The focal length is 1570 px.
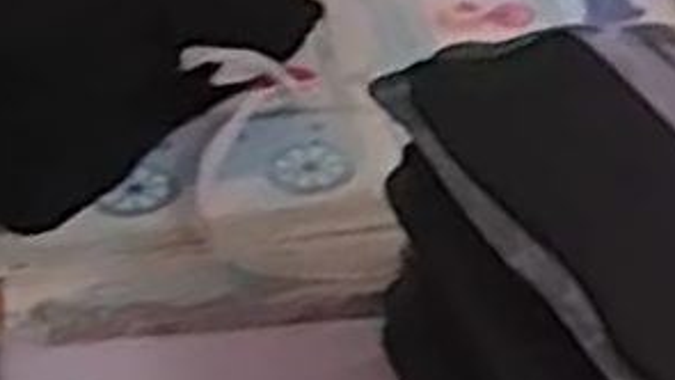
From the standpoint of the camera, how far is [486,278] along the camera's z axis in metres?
0.55

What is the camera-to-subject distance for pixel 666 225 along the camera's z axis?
72.7 cm

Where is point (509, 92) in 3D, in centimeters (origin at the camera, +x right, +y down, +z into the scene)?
(6.4, -3.6, 58.8)

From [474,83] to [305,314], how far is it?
0.13 meters

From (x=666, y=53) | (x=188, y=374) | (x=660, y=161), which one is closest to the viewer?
(x=666, y=53)

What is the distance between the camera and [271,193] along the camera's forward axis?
706 millimetres

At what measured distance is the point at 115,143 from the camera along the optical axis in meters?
0.73

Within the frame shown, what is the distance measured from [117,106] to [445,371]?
0.22m

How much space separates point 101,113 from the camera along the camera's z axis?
0.72 metres

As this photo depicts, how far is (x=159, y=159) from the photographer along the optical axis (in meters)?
0.73

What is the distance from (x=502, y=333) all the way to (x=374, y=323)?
0.390 ft

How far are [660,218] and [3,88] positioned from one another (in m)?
0.30

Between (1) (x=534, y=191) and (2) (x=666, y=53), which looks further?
(1) (x=534, y=191)

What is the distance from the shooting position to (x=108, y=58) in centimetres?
69.7

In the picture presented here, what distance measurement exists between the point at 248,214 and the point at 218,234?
18 millimetres

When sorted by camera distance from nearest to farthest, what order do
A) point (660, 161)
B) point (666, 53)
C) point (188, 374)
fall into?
point (666, 53) < point (188, 374) < point (660, 161)

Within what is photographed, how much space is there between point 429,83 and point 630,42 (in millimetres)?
71

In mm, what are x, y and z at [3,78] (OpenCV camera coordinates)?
(-149, -49, 693)

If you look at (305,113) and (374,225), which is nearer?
(374,225)

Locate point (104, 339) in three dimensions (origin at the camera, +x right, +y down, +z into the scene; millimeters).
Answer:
(-96, 62, 642)

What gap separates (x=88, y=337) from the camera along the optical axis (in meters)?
0.64

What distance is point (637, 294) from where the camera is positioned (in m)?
0.76

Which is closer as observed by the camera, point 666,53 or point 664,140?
point 666,53
